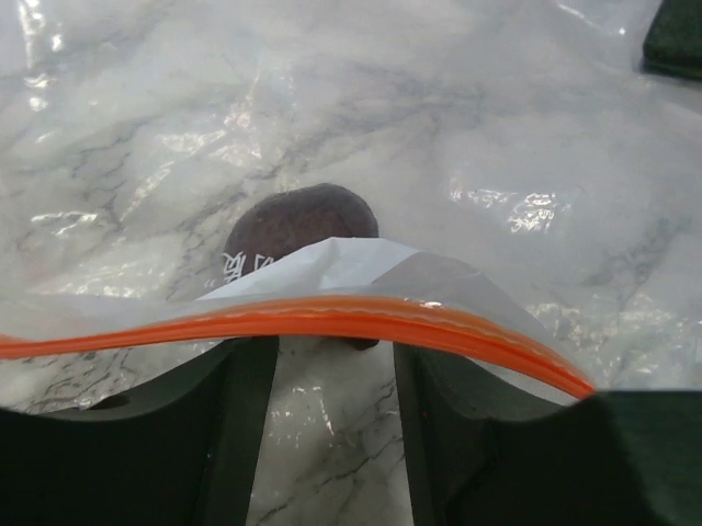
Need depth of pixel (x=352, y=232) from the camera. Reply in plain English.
Depth: 14.7 cm.
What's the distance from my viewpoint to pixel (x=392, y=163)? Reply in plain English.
Pixel (x=392, y=163) sits about 20.1 cm away.
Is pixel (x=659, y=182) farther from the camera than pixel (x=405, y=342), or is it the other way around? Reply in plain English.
Pixel (x=659, y=182) lies farther out.
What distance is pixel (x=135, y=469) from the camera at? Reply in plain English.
Maybe 5.5 cm.
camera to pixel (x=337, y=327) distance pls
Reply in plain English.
11.9 cm from the camera.
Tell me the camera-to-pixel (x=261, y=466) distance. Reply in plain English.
Somewhere near 13.7 cm.
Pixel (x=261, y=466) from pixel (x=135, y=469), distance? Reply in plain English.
roughly 9.0 cm
